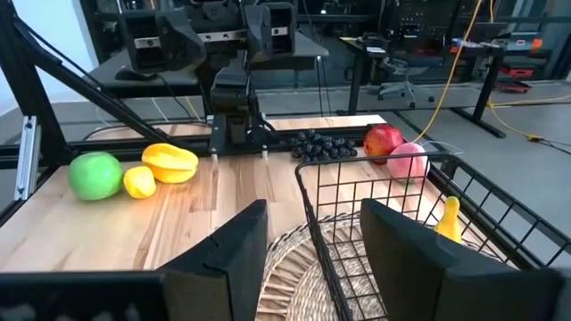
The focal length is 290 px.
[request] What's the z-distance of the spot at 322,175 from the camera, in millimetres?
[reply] It's about 563 millimetres away.
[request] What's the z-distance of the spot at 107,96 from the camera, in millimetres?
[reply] It's about 540 millimetres away.
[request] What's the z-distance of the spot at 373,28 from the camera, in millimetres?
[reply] It's about 3434 millimetres away.
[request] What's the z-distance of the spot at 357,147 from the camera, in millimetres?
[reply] It's about 649 millimetres away.
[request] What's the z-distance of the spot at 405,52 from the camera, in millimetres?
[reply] It's about 2119 millimetres away.
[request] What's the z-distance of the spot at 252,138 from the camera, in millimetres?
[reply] It's about 638 millimetres away.
